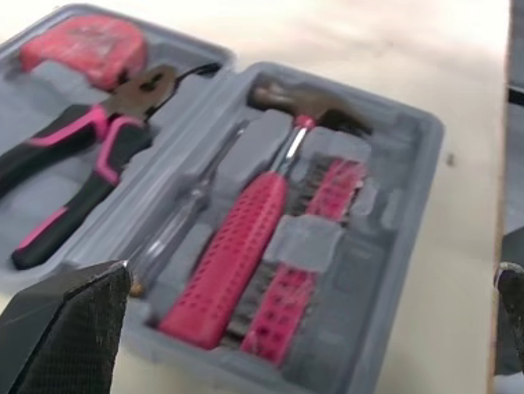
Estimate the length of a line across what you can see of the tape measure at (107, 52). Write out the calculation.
True size ≈ 6.5 cm
Edges: (36, 36), (147, 62)
Size in the image = sqrt((147 - 36)^2 + (62 - 36)^2) = 114 px
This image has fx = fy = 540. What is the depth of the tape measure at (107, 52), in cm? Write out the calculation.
Depth = focal length * true size / size in the image = 540 * 6.5 / 114 = 30.8 cm
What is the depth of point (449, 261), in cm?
25.8
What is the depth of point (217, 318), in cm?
20.1
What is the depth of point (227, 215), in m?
0.241
